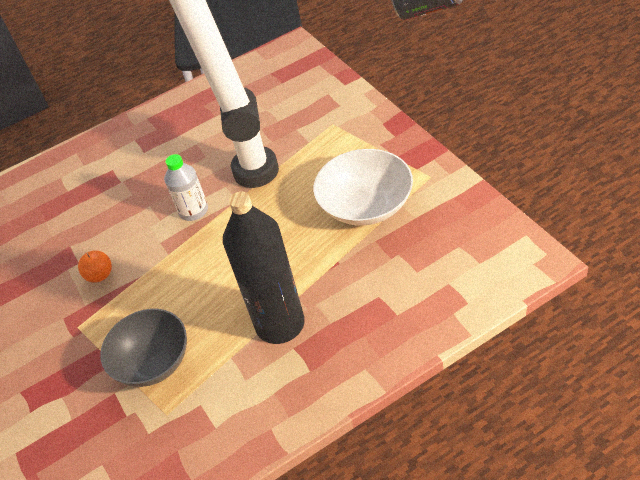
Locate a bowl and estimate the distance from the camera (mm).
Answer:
(363, 186), 1501 mm

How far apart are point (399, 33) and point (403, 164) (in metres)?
1.951

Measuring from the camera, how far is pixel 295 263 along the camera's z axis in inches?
55.38

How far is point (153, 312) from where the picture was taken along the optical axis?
51.87 inches

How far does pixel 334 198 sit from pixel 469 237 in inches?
10.63

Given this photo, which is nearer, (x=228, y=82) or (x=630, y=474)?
(x=228, y=82)

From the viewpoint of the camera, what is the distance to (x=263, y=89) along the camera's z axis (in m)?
1.756

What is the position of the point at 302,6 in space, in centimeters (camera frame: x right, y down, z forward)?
(-8.0, -106.2, 349.2)

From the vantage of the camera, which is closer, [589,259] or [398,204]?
[398,204]

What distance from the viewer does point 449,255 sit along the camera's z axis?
4.486 feet

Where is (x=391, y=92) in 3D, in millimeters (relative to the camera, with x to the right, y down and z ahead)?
(280, -578, 3007)

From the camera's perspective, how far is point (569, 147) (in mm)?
2674

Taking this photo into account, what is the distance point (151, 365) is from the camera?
1302mm

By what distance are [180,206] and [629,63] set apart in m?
2.117

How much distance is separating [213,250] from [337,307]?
0.282 m

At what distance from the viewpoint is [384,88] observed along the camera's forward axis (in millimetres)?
3029

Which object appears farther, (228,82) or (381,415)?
(381,415)

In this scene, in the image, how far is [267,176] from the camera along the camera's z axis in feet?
5.036
